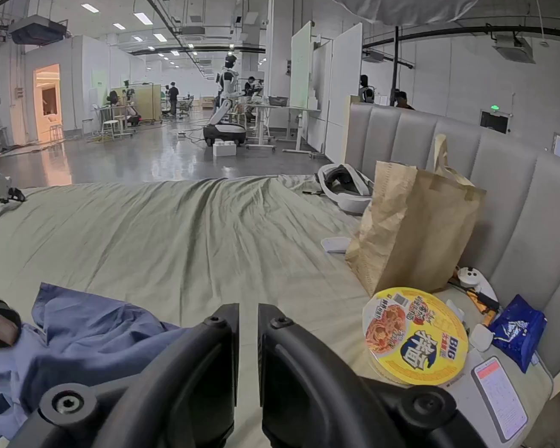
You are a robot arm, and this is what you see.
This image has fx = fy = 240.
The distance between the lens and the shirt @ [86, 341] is 26.8 cm.
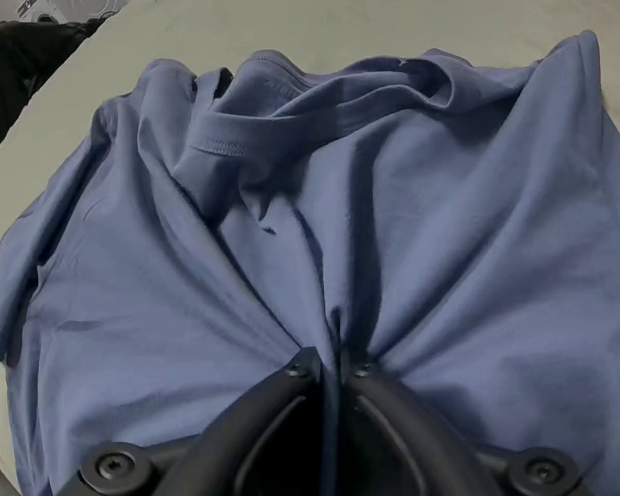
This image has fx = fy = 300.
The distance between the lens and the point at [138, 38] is 31.0 cm.
